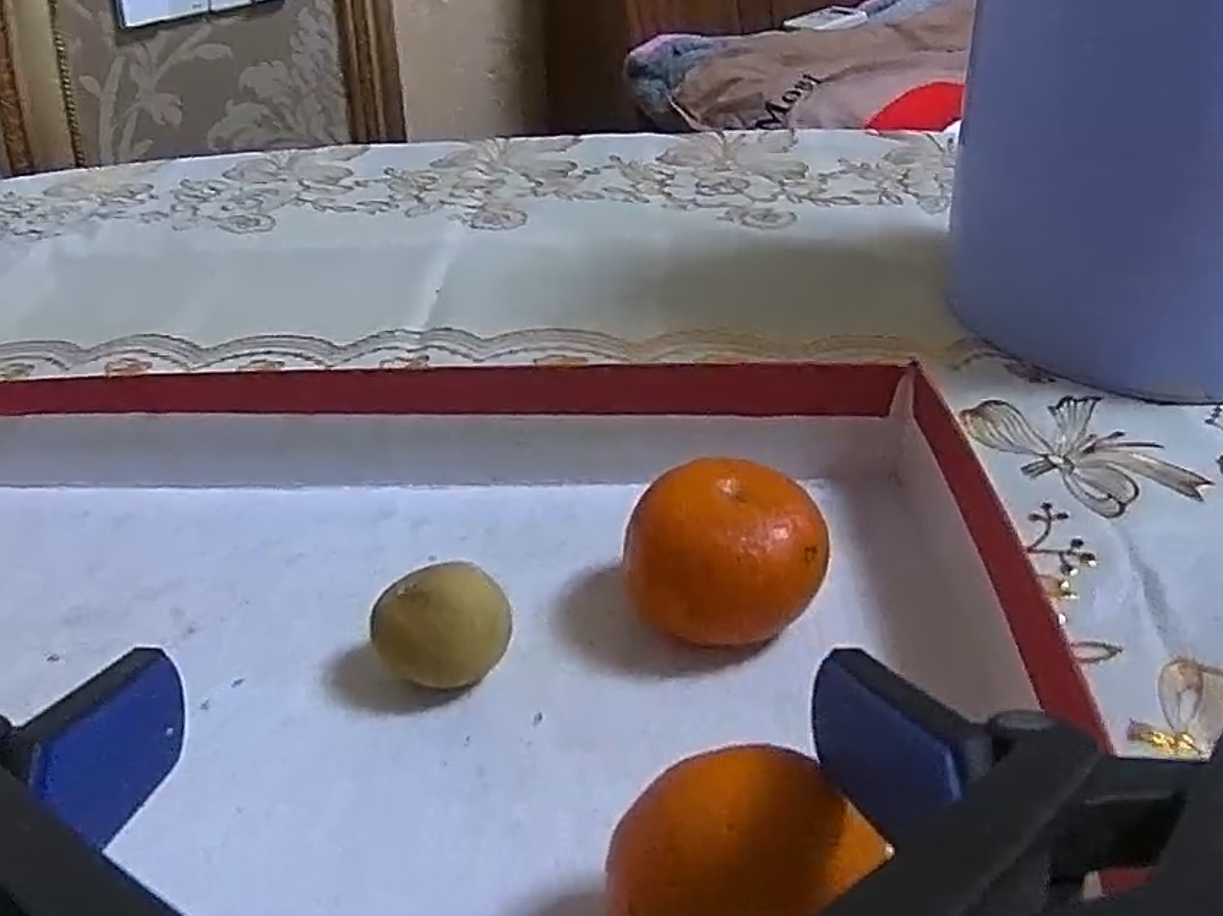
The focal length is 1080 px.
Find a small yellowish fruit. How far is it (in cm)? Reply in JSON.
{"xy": [443, 627], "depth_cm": 21.9}
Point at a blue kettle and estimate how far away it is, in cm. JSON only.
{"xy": [1151, 64], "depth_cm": 28.3}
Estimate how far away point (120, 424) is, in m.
0.299
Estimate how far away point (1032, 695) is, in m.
0.185
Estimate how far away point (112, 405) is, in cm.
29.9
